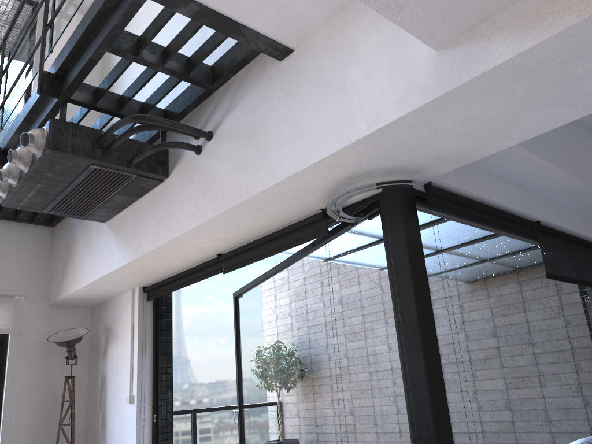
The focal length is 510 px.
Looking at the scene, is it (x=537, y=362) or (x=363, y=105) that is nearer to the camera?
(x=363, y=105)

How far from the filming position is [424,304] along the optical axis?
7.74 ft

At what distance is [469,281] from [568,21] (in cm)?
157

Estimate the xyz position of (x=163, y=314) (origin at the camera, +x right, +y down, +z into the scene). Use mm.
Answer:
(-1111, 714, 4310)

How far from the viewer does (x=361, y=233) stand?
2.81 m

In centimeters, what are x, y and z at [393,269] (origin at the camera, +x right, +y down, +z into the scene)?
(46, 19, 244)

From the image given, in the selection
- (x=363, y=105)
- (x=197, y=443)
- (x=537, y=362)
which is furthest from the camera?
(x=197, y=443)

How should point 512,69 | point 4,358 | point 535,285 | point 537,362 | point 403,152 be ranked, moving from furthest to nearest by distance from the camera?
point 4,358 > point 535,285 > point 537,362 > point 403,152 > point 512,69

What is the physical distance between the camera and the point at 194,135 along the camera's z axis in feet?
9.79

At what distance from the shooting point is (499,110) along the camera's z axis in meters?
1.90

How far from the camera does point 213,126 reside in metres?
2.90

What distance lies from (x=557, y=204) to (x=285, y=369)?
2.20 meters

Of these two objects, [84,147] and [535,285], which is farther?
[535,285]

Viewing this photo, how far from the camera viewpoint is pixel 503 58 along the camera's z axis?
1613 millimetres

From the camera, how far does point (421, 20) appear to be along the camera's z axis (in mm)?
1650

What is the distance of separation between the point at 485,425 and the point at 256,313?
2104 mm

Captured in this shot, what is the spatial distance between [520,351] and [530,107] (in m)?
1.60

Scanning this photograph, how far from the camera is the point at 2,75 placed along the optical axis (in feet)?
12.5

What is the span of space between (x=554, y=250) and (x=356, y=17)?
2.22 metres

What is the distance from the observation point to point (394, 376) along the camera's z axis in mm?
2460

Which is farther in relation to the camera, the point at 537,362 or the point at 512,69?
the point at 537,362

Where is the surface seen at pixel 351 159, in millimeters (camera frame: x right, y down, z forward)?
(238, -302, 2209)

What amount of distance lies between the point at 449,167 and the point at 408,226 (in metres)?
0.33
